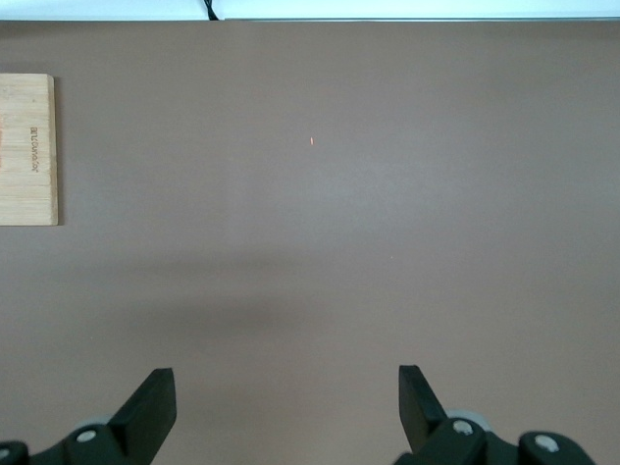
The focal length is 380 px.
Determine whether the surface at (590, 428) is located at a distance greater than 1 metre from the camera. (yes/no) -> No
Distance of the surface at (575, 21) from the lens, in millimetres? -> 612
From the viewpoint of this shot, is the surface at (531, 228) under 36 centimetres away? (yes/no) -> No
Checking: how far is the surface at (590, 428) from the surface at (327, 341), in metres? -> 0.476
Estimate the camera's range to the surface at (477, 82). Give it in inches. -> 24.2
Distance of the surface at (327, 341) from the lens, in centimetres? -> 63.0
